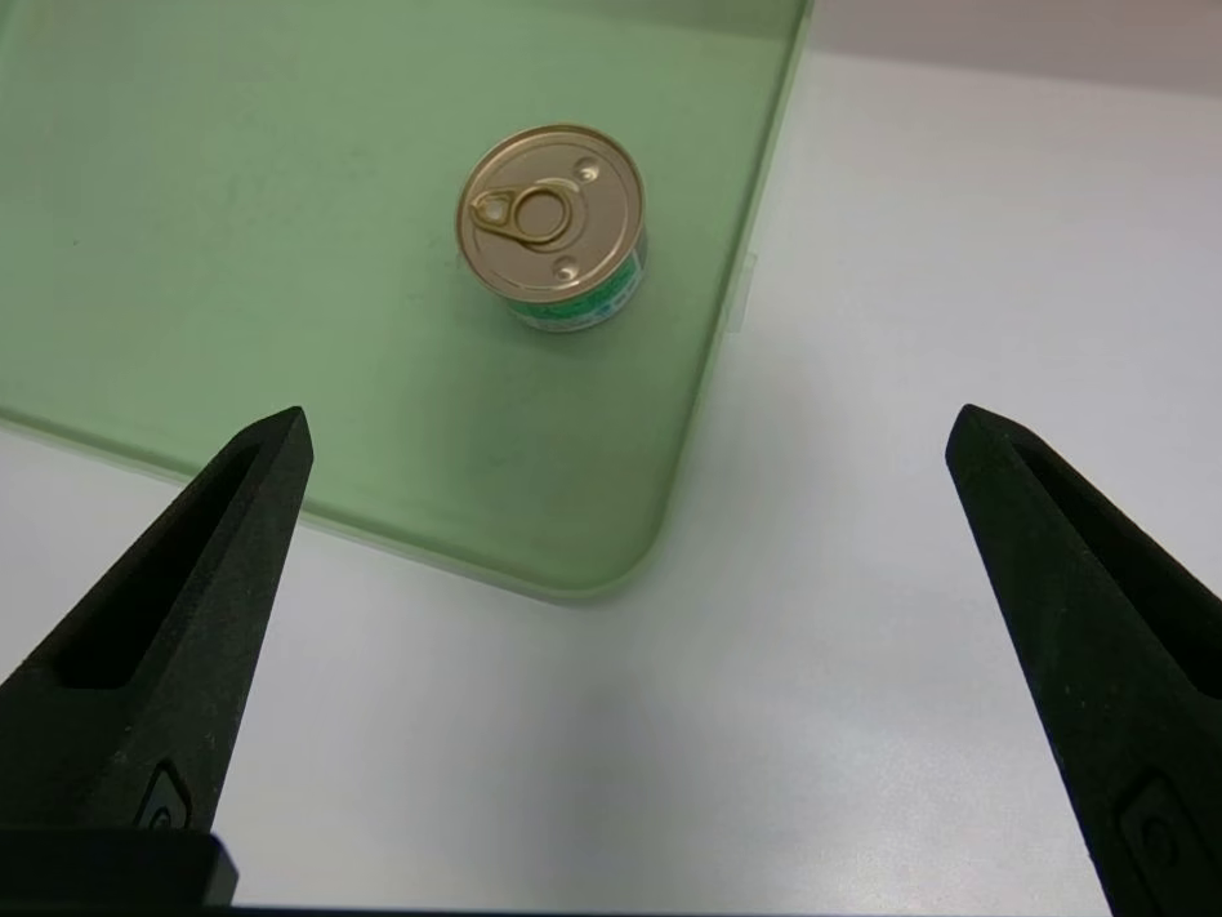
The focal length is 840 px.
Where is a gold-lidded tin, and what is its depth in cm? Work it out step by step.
Pixel: (551, 208)
Edge pixels: (456, 227), (643, 227)
Span in pixels = 643 - 456 = 187 px
Actual span ≈ 6.6 cm
Depth = focal length × actual span / span in pixels = 840 × 6.6 / 187 = 29.6 cm
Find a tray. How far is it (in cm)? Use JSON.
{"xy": [172, 268], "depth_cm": 36.0}
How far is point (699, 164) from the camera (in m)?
0.318
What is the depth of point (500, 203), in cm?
29.2
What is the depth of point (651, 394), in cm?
30.5
